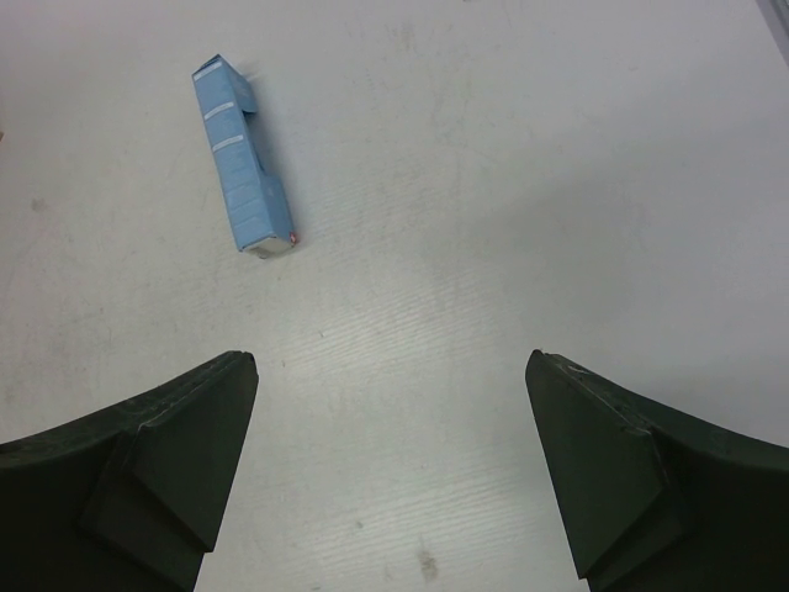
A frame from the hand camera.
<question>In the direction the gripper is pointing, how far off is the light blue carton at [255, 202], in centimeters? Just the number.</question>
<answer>20.3</answer>
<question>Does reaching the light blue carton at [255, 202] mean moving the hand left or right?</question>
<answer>left</answer>
